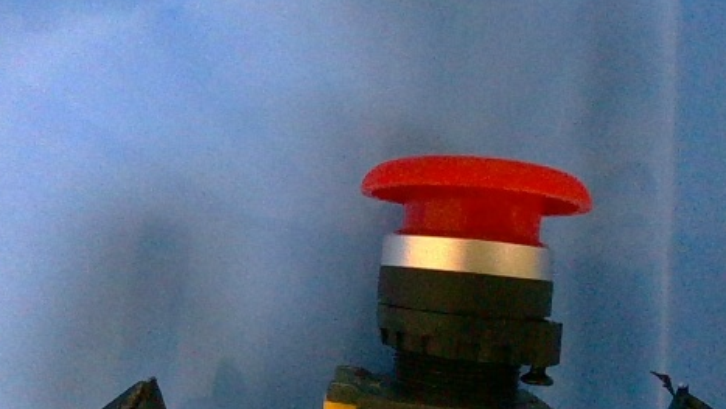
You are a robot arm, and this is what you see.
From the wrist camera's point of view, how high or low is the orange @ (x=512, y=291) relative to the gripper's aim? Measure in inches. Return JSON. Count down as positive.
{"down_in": null}
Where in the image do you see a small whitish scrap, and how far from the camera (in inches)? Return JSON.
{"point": null, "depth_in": null}
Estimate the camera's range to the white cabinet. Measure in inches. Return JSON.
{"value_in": null}
